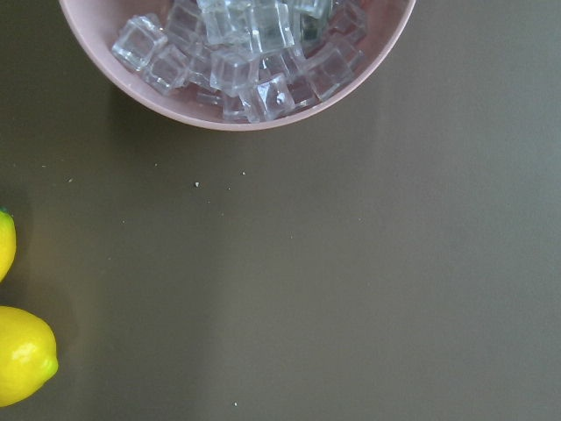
Please identify which of the spot at (163, 183) and the spot at (261, 35) is nearest the camera.

Pretty sure it's the spot at (261, 35).

the spot at (237, 248) further from lens than the spot at (238, 126)
True or false?

true

Checking: how far is the spot at (528, 68) from the spot at (354, 209)?

About 17.2 cm apart.

From the spot at (447, 174), how far is the spot at (163, 183)?

22.3 cm or so.

Tell me the distance from the camera to the spot at (447, 174).

31.7 cm from the camera.

depth from camera for the spot at (528, 68)

The spot at (528, 68) sits about 31.2 cm away.

